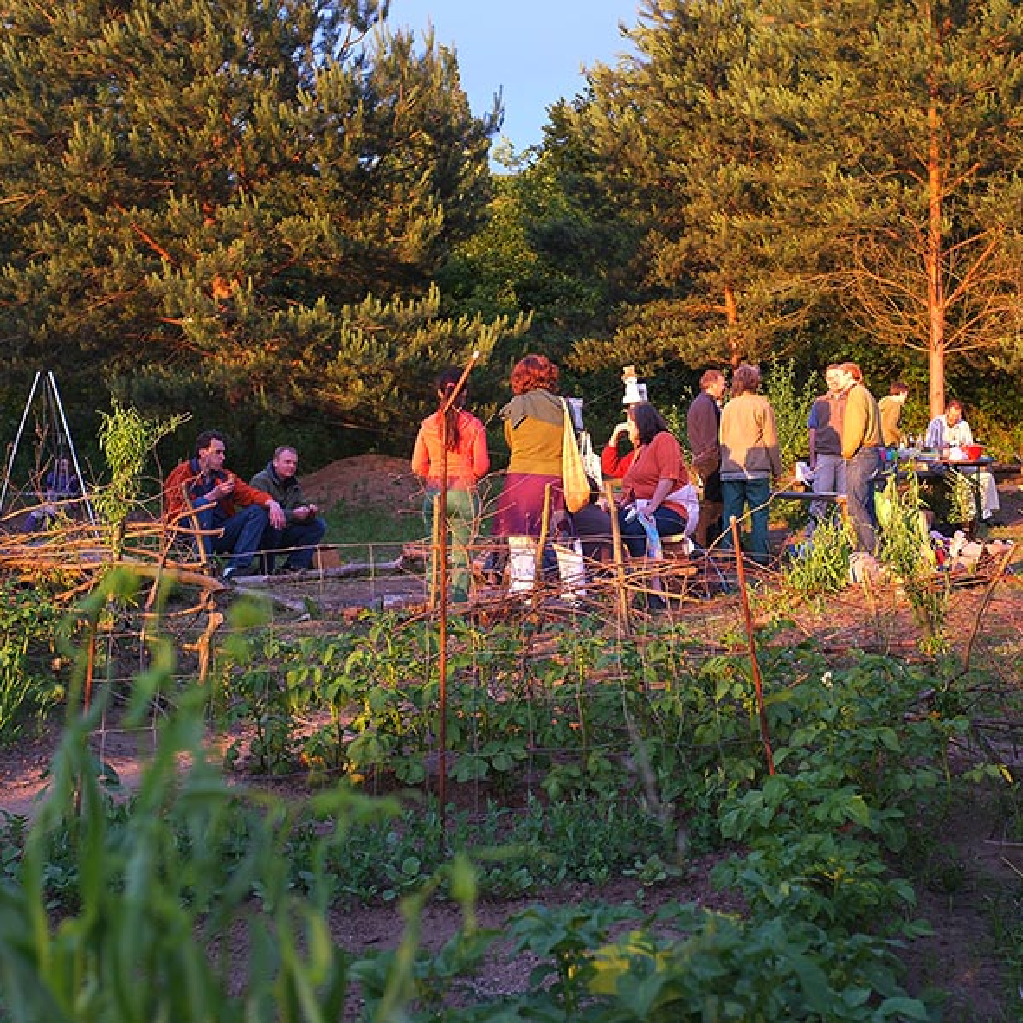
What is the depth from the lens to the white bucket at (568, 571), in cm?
577.0
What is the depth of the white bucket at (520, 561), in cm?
670.3
